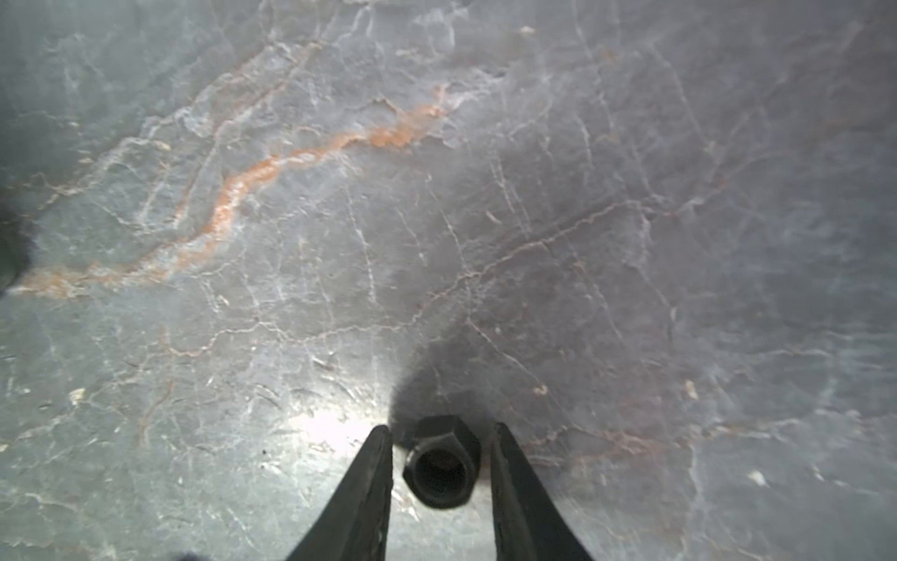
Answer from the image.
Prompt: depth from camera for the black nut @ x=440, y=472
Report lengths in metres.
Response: 0.094

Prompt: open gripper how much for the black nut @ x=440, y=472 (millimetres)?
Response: 20

